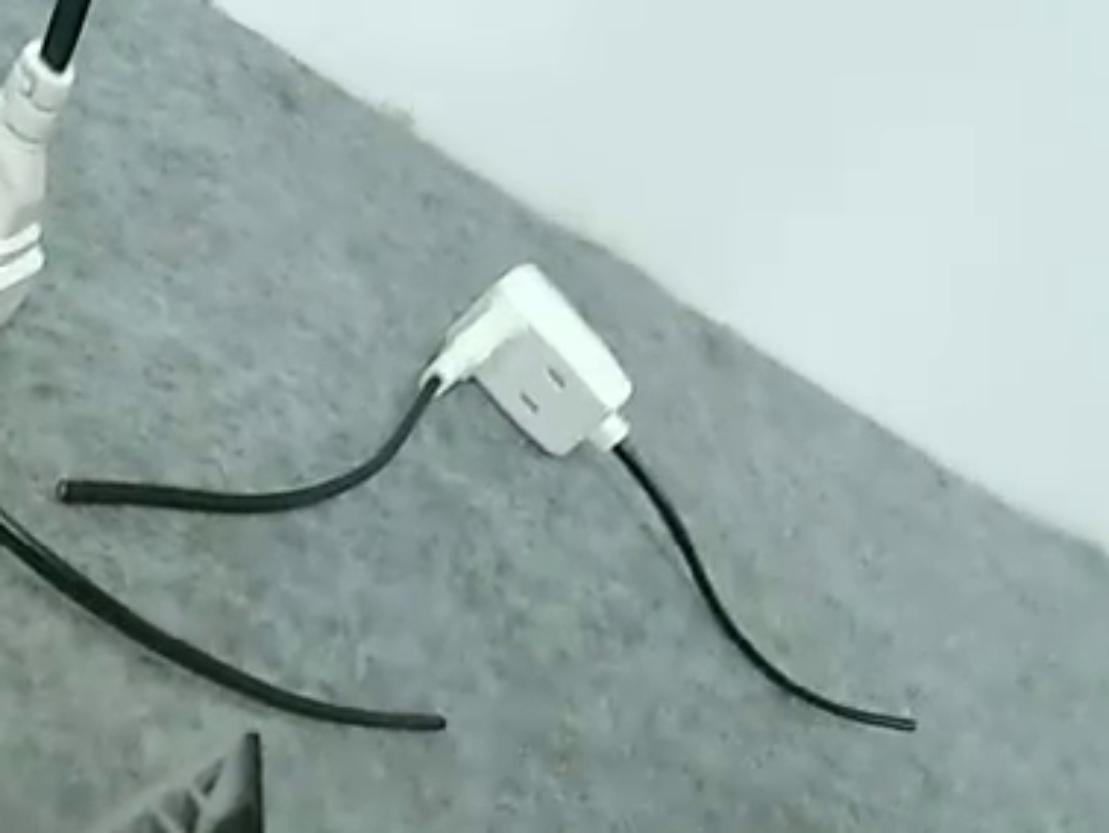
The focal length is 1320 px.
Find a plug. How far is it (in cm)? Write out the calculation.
Position in the image: (517, 341)
Edges: (464, 313), (620, 407)
Size in the image = sqrt((620 - 464)^2 + (407 - 313)^2) = 182 px
Physical size: about 5.1 cm
Depth = focal length * physical size / size in the image = 1320 * 5.1 / 182 = 37.0 cm
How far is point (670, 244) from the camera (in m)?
0.509
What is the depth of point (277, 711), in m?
0.255
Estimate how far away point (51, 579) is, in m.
0.222
